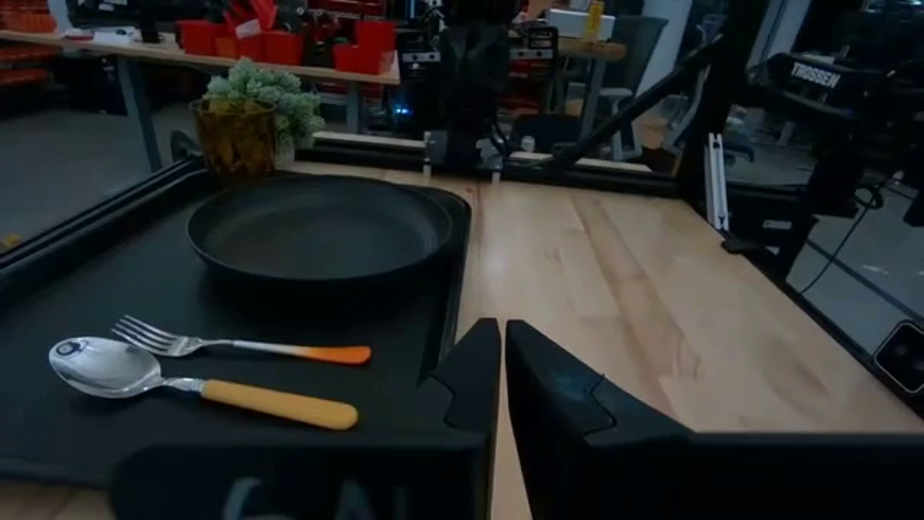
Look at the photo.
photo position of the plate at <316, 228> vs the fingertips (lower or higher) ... higher
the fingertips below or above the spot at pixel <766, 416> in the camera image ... above
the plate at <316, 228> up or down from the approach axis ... down
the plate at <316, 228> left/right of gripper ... left
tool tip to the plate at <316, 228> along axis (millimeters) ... 395
